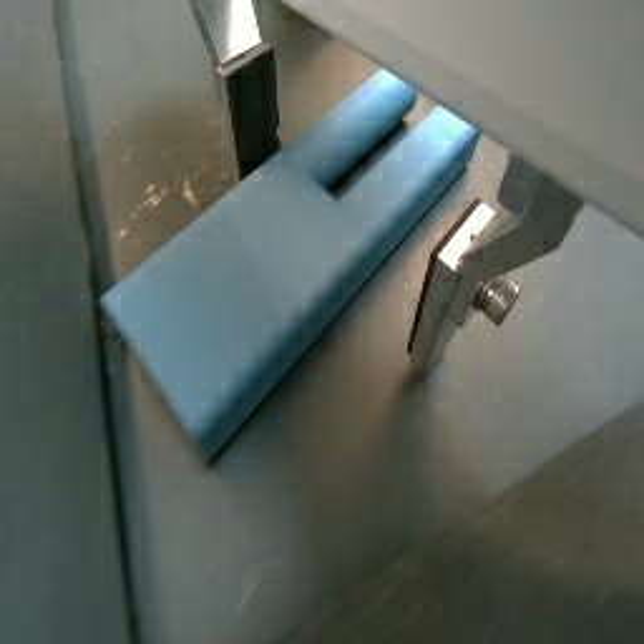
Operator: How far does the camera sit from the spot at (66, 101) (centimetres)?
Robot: 18.9 cm
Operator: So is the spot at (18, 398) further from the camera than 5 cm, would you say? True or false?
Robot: true
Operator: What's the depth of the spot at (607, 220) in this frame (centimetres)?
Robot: 16.9 cm
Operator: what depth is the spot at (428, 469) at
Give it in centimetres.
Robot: 12.0 cm
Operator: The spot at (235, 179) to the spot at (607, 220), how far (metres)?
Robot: 0.162 m
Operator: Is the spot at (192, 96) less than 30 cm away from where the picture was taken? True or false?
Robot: true
